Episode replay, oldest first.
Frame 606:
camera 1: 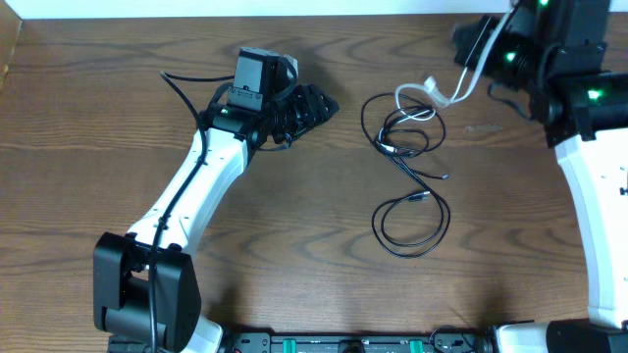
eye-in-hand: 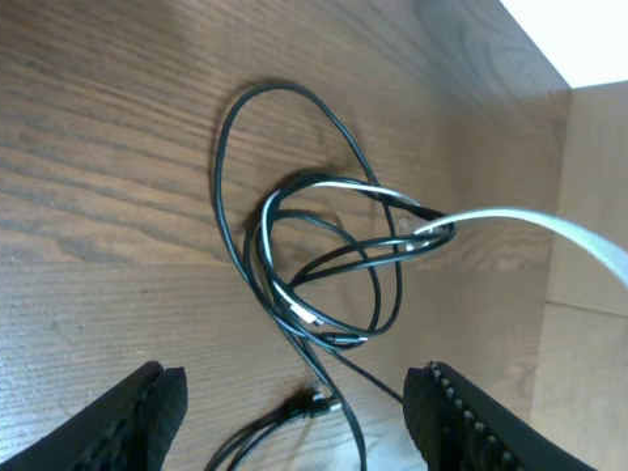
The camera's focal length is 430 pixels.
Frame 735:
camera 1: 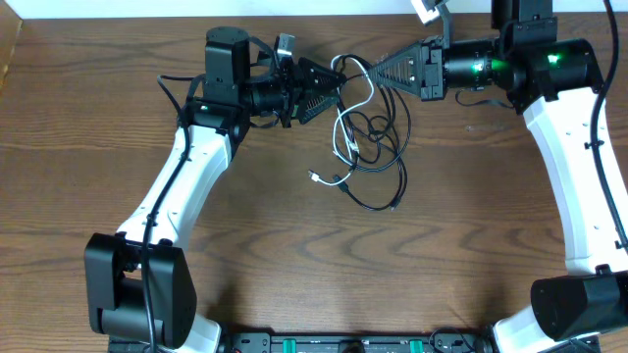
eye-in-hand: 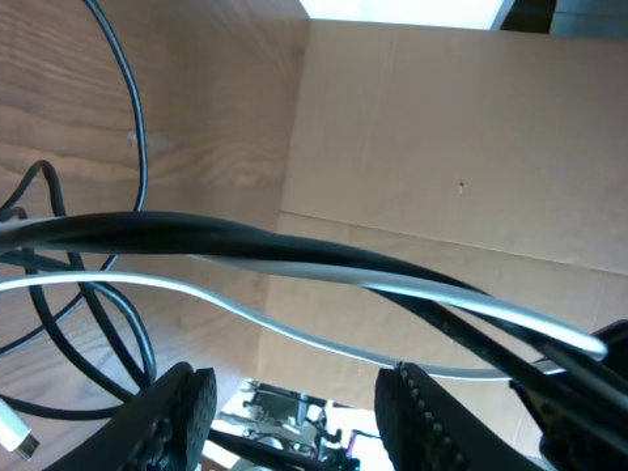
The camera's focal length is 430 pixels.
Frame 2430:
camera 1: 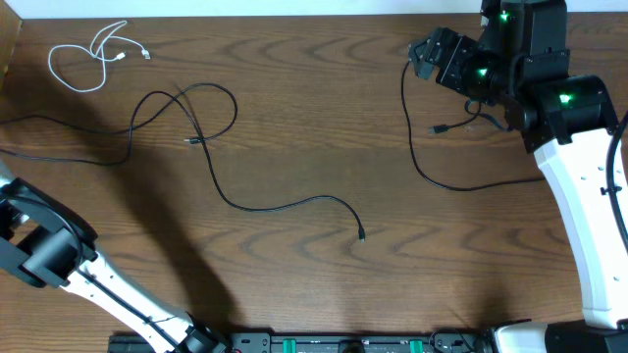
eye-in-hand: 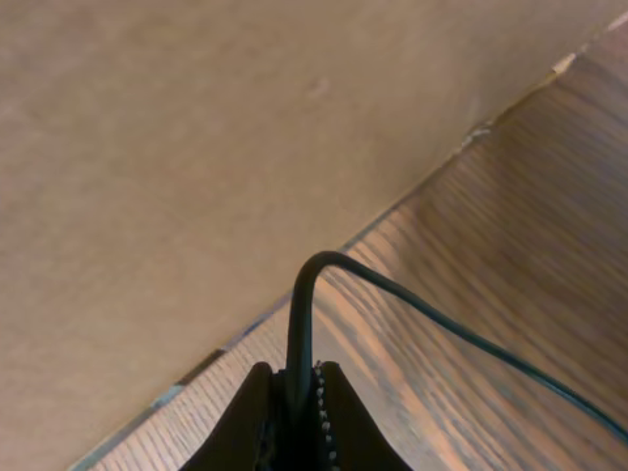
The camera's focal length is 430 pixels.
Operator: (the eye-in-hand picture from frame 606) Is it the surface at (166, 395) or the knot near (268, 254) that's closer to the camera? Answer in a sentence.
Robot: Between the knot near (268, 254) and the surface at (166, 395), the nearer to the camera turns out to be the surface at (166, 395).
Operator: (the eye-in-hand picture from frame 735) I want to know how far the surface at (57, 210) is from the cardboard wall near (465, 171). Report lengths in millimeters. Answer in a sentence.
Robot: The direct distance between the surface at (57, 210) and the cardboard wall near (465, 171) works out to 727 mm.
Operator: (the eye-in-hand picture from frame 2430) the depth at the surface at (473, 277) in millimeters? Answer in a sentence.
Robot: The distance between the lens and the surface at (473, 277) is 234 mm.
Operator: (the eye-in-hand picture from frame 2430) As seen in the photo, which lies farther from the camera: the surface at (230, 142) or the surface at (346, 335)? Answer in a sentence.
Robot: Of the surface at (230, 142) and the surface at (346, 335), the more distant from the viewpoint is the surface at (346, 335).
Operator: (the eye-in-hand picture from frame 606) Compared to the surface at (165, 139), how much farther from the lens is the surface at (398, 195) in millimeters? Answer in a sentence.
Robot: From the viewpoint, the surface at (398, 195) is farther than the surface at (165, 139) by approximately 172 mm.
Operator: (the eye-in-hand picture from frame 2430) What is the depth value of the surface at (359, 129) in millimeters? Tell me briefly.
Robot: The camera depth at the surface at (359, 129) is 174 mm.
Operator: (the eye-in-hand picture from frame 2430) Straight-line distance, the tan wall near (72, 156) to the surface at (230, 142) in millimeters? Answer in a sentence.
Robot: Going straight from the tan wall near (72, 156) to the surface at (230, 142) covers 47 mm.
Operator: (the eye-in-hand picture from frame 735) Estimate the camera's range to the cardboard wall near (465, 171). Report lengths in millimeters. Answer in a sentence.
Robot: Along the camera's viewing axis, the cardboard wall near (465, 171) is 844 mm out.
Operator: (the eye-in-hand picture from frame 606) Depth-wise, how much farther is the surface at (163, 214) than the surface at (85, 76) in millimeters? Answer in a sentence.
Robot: Subtracting the depth of the surface at (85, 76) from that of the surface at (163, 214) gives 39 mm.
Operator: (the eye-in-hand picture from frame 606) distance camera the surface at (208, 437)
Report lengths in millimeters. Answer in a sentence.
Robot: Along the camera's viewing axis, the surface at (208, 437) is 287 mm out.
